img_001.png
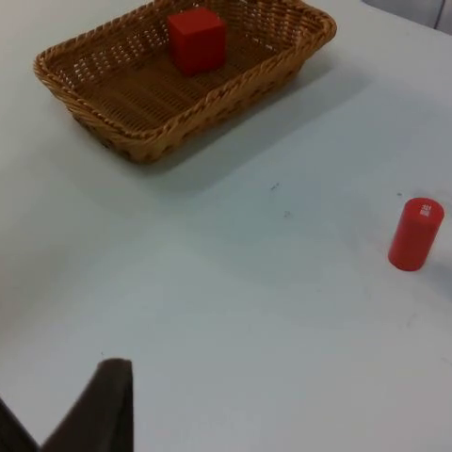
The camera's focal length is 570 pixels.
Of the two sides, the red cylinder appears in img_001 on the right.
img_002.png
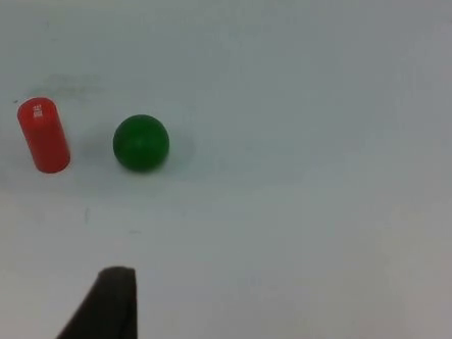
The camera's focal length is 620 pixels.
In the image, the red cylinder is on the left.
